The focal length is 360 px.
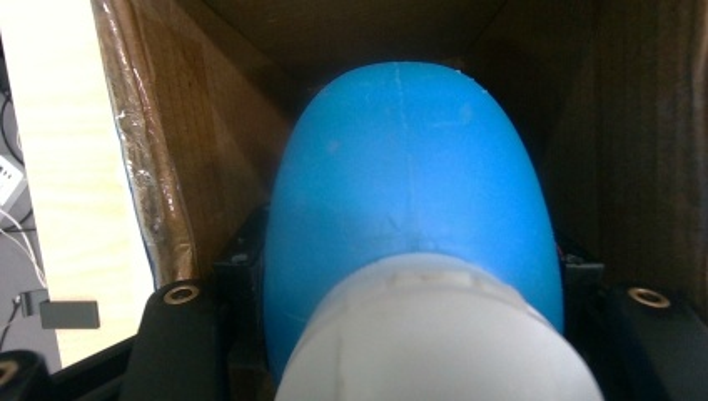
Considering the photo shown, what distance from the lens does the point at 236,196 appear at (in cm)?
8.1

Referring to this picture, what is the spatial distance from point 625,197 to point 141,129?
0.098 m

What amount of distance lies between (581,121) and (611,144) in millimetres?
13

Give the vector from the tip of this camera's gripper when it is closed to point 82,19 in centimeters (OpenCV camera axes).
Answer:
(-19.6, -13.2, 13.3)

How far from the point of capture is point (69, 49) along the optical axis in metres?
0.250

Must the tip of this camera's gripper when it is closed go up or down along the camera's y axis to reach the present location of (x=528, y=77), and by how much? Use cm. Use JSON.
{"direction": "up", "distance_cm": 4.8}

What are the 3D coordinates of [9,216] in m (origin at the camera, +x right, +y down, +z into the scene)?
(-0.929, 0.041, 0.969)

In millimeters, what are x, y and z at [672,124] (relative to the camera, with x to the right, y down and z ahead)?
(56, -14, 64)

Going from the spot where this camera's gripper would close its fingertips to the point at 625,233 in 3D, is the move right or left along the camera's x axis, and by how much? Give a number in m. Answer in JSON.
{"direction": "right", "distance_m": 0.049}

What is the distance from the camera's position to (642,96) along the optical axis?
7.0 centimetres

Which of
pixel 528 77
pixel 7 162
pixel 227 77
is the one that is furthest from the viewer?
pixel 7 162

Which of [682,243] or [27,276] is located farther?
[27,276]

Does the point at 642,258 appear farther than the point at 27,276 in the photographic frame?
No

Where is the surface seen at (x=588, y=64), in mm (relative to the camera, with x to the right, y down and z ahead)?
(56, -33, 85)

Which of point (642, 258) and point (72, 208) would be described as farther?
point (72, 208)

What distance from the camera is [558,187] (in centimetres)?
10.3

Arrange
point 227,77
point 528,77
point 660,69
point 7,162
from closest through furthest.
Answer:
1. point 660,69
2. point 227,77
3. point 528,77
4. point 7,162

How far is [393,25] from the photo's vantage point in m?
0.131

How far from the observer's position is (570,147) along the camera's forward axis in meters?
0.097

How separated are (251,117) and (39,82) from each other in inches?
9.75

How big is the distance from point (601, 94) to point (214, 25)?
9.5 centimetres

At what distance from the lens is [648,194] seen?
71 millimetres

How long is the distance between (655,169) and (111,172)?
29.9 centimetres

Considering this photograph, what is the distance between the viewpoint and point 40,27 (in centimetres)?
25.0

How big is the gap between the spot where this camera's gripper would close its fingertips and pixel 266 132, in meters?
0.049

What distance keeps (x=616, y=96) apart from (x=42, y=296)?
392mm

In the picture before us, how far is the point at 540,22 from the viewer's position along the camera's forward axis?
10.6 cm
